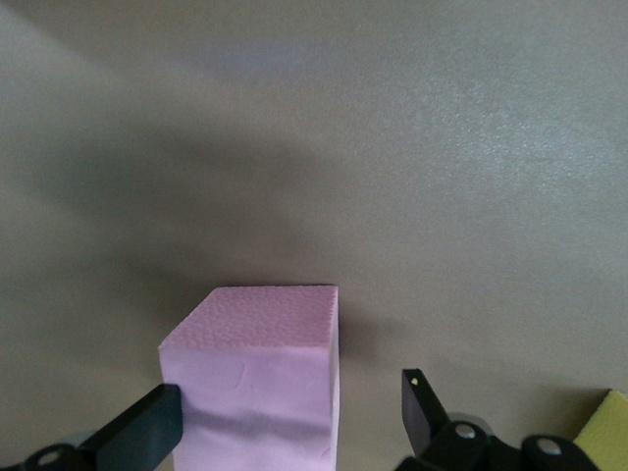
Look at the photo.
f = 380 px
Does a band rising from the image's bottom edge touch the yellow block at <602, 439> before it touches the pink block at <251, 358>? yes
Facing the camera, which way do I nudge the yellow block at <602, 439> so it gets nearer the pink block at <251, 358>, my right or left? right
If this image were spun half a turn, would the gripper appear right of the yellow block at <602, 439>? yes
In a coordinate system for this image where y increases upward, would the yellow block at <602, 439> get a lower y value than the pink block at <251, 358>? yes
